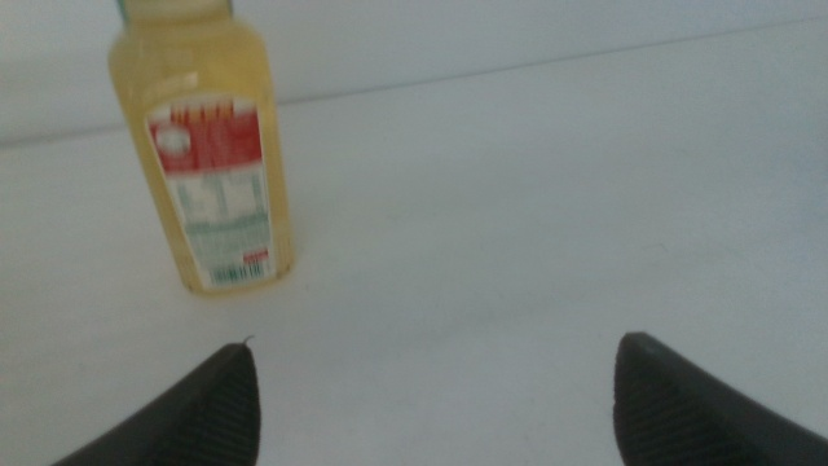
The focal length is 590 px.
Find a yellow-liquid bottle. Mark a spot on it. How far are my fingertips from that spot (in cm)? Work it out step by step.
Where the fingertips would meet: pixel (433, 385), depth ≈ 11.9 cm
Yellow-liquid bottle: pixel (188, 58), depth ≈ 22.1 cm
Forward = object depth − fingertip depth = 22.1 − 11.9 = 10.2 cm
Right of the fingertips ≈ -8.9 cm
Down from the fingertips ≈ -9.7 cm
Distance = √(forward² + right² + down²) = √(10.2² + (-8.9)² + (-9.7)²) = 16.7 cm
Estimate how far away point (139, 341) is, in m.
0.29
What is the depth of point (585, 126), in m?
0.46
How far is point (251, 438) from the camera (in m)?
0.12
